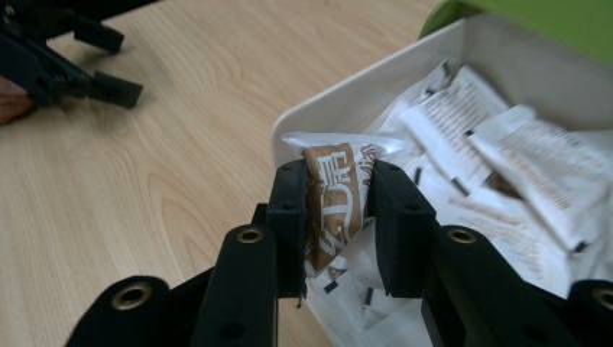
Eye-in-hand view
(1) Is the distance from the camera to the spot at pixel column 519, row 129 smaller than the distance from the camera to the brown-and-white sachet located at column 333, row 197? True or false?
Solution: false
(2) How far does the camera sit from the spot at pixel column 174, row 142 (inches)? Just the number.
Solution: 10.5
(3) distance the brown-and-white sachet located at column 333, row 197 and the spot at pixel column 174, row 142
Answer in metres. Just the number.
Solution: 0.213
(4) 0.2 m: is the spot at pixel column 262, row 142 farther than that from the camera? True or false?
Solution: true
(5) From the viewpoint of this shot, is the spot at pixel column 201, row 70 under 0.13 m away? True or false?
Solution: false
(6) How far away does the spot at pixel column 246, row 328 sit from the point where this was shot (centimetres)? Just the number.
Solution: 4.7
